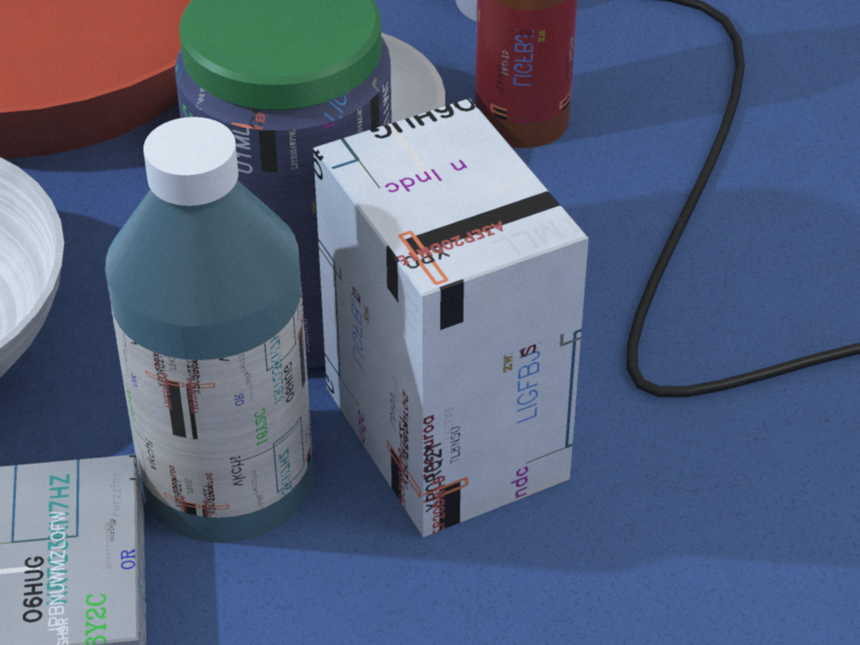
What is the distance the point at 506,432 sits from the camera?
696 mm

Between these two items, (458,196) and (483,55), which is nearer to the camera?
(458,196)

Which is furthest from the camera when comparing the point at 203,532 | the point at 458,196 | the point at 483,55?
the point at 483,55

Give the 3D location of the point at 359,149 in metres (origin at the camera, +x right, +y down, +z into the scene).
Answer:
(-0.025, -0.062, 0.679)

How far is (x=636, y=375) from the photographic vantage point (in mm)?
769

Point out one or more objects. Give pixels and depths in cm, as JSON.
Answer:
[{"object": "box", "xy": [449, 312], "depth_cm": 63.7}]

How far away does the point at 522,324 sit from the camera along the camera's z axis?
0.660 meters

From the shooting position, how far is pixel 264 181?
0.700 m

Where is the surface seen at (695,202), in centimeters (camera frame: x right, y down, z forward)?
(11.9, -5.3, 84.7)

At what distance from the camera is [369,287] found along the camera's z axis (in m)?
0.675

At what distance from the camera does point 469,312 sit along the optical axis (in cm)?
64.2

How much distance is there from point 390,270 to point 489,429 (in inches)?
3.12

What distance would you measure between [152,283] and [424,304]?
3.59 inches

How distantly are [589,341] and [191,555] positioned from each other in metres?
0.192

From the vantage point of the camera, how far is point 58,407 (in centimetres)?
76.2

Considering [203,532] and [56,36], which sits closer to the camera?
[203,532]

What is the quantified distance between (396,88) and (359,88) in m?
0.193

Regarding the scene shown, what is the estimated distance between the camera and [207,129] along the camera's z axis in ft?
2.058
